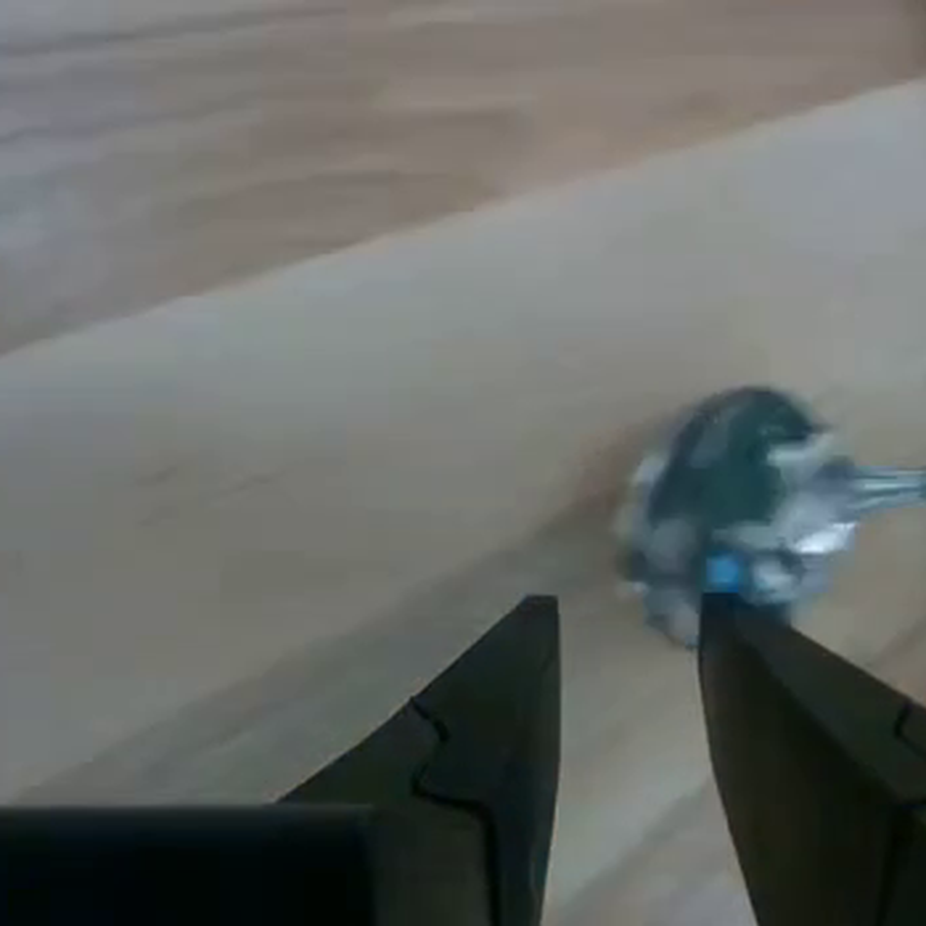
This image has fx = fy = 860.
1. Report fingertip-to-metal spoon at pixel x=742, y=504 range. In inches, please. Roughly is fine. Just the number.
1
